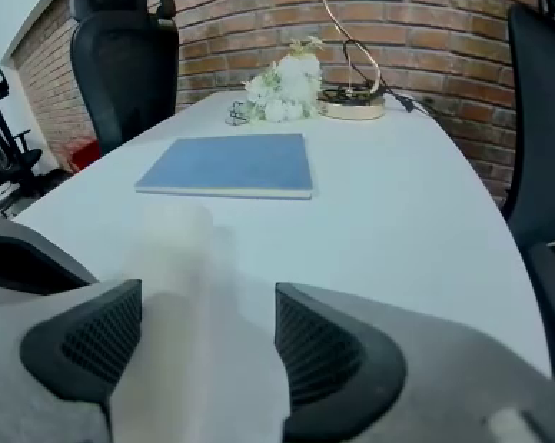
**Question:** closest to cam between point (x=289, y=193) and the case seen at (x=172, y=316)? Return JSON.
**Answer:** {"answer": "case seen at (x=172, y=316)"}

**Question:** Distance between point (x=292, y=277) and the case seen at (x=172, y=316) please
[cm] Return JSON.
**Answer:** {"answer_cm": 9.0}

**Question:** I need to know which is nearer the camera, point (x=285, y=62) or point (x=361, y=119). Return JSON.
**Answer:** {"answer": "point (x=285, y=62)"}

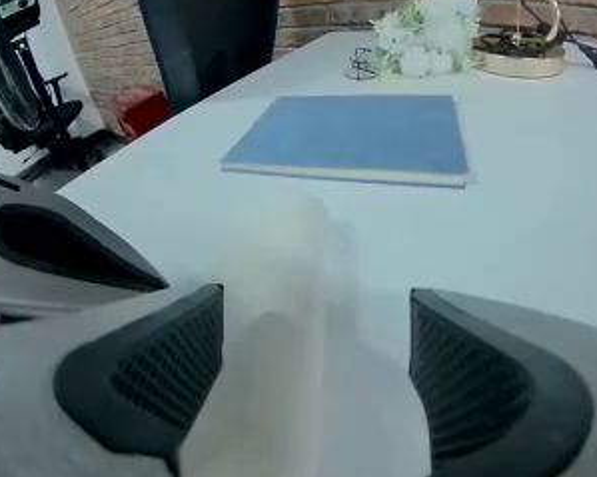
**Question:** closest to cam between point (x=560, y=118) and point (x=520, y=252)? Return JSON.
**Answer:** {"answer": "point (x=520, y=252)"}

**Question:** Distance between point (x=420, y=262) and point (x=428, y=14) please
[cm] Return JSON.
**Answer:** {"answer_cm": 32.3}

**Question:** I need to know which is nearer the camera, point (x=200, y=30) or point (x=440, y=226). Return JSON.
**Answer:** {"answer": "point (x=440, y=226)"}

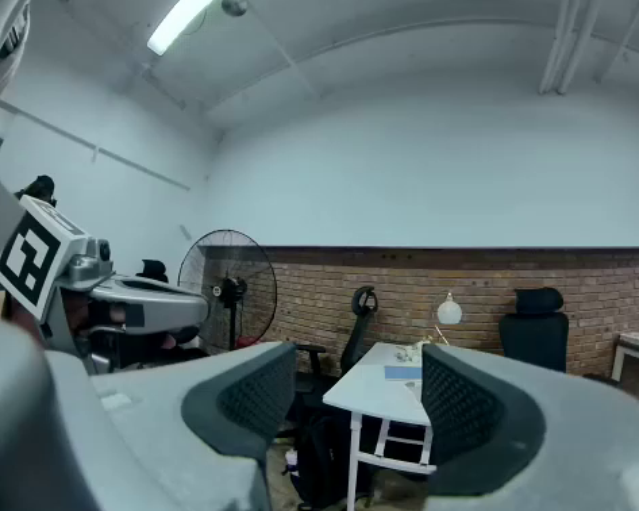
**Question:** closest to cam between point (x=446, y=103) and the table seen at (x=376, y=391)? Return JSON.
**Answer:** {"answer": "table seen at (x=376, y=391)"}

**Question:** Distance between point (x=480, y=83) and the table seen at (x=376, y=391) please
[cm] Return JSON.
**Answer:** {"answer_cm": 228.8}

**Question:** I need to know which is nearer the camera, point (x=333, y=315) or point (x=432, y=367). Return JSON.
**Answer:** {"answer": "point (x=432, y=367)"}

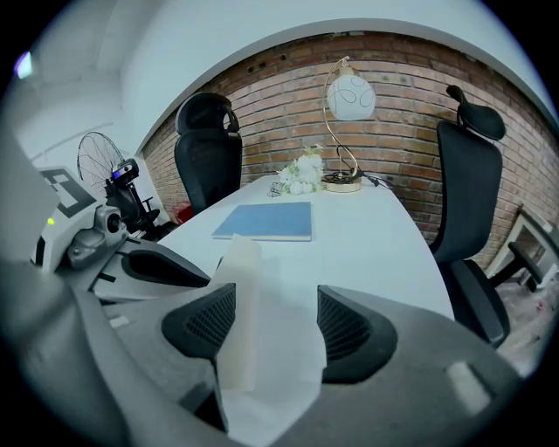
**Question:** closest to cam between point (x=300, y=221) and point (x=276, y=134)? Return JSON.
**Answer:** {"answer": "point (x=300, y=221)"}

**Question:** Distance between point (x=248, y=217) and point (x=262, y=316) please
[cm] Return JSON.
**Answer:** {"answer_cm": 22.8}

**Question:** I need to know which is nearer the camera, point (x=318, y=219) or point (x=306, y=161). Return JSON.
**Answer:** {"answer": "point (x=318, y=219)"}

